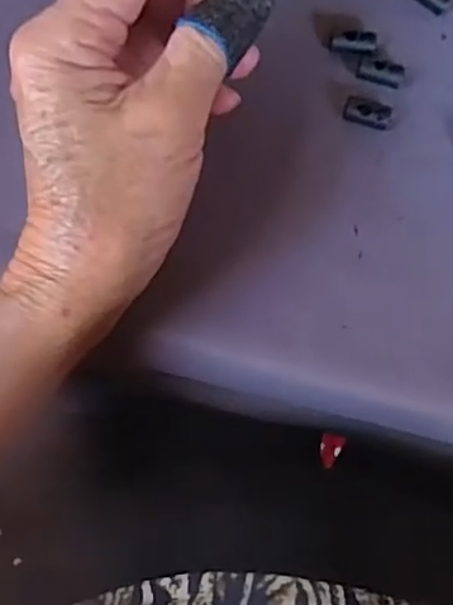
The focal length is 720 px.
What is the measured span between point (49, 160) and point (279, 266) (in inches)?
4.10

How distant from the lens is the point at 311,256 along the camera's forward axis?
0.294 meters

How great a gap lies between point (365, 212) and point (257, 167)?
0.155 ft

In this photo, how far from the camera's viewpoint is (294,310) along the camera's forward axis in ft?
0.948

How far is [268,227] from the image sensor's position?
29.3 centimetres

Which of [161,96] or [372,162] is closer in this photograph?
[161,96]

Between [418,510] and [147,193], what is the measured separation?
280 millimetres

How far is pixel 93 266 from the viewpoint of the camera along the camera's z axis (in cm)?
22.7

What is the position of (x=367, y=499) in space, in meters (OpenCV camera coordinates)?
(0.084, 0.117, 0.420)

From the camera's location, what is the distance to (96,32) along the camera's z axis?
0.229 metres

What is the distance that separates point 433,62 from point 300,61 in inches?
2.16

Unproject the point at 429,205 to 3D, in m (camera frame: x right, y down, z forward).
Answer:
(0.082, -0.039, 0.302)

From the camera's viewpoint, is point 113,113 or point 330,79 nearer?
point 113,113

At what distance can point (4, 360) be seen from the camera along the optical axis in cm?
23.0

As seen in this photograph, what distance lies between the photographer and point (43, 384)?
24.2 cm

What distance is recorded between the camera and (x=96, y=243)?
224 millimetres

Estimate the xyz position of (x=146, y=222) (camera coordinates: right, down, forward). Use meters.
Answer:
(-0.026, -0.025, 0.230)

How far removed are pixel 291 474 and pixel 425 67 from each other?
237 mm

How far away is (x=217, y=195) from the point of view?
291mm

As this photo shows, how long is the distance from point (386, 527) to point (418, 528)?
0.018 meters

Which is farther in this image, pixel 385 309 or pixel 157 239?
pixel 385 309
